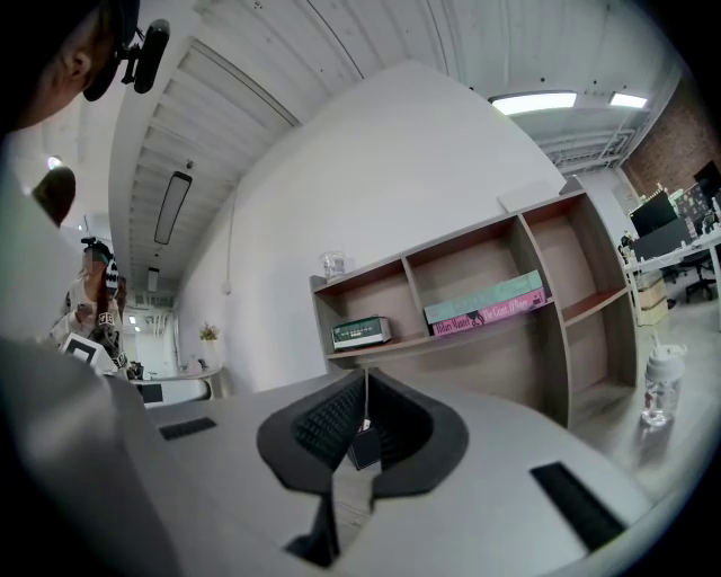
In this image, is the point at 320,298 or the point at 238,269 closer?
the point at 320,298

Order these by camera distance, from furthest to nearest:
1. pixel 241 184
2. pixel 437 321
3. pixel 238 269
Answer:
pixel 241 184, pixel 238 269, pixel 437 321

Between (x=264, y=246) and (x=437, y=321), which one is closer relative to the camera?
(x=437, y=321)

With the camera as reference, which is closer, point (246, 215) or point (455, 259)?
point (455, 259)

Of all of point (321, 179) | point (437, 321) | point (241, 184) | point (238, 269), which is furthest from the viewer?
point (241, 184)

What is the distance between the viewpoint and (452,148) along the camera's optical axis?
0.514m

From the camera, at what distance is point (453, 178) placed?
50.6 cm

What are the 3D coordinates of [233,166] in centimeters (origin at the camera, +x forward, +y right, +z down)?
(126.6, -130.6, -122.5)

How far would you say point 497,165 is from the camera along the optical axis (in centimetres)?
43.3

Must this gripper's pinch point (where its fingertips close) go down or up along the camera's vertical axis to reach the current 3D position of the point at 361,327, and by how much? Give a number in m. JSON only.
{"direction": "down", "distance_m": 0.065}

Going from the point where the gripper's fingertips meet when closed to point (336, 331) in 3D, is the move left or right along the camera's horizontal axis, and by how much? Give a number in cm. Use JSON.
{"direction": "left", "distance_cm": 7.4}

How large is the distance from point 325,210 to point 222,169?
1.567 meters

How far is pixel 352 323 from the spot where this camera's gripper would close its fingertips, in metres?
0.396

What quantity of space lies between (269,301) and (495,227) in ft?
3.311

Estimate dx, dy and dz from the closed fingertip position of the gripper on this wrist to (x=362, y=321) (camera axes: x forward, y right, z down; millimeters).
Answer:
(380, 6, 49)

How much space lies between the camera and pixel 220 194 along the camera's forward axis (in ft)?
4.853

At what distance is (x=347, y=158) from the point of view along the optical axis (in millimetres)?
749

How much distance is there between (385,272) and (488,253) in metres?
0.314

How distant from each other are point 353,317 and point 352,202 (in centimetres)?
48.6

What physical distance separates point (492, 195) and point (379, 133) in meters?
0.633

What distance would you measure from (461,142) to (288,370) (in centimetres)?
126.1

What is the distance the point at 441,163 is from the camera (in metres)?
0.531

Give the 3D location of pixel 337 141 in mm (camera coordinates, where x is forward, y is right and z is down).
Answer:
(813, -146, -851)

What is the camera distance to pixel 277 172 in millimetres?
1061

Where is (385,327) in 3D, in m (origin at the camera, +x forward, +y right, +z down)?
(0.497, 0.070, 0.122)

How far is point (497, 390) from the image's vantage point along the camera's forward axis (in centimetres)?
36.8

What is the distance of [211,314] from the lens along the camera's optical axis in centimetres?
131.2
